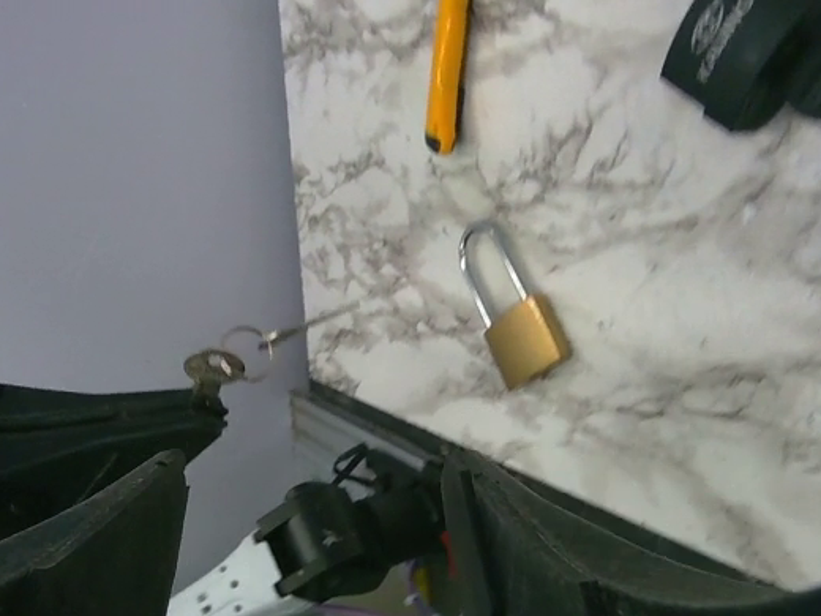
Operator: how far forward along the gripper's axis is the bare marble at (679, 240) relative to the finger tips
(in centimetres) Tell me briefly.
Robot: The bare marble at (679, 240): 17.0 cm.
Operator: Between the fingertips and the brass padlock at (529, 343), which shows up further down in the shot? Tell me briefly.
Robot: In the shot, the fingertips appear further down.
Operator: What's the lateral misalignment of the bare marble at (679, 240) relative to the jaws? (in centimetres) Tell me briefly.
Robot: Looks like 17.5 cm right.
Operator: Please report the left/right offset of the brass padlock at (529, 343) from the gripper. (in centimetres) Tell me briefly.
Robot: Estimate: 12.4 cm right.
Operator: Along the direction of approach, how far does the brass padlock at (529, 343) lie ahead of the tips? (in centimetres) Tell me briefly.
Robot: Roughly 18.8 cm ahead of the tips.
